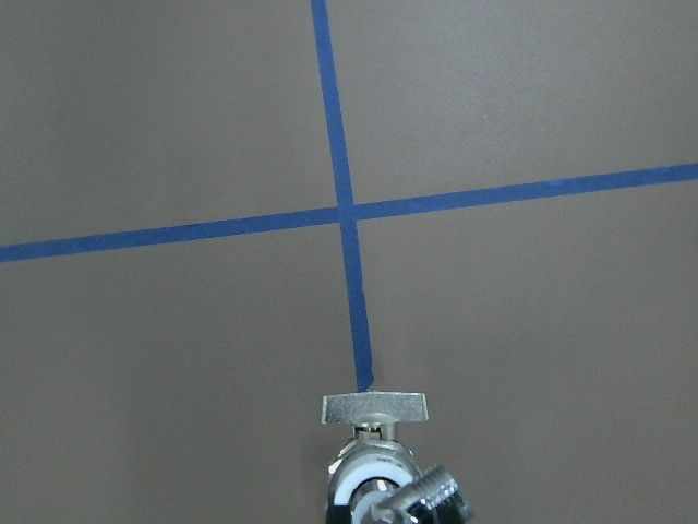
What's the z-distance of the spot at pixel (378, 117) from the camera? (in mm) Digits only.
314
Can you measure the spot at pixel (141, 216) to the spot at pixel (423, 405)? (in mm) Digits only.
201
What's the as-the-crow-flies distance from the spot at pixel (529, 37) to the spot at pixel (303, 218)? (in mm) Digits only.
185
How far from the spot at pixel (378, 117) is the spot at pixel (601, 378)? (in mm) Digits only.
200
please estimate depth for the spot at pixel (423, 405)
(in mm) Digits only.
231
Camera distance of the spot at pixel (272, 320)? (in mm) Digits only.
292
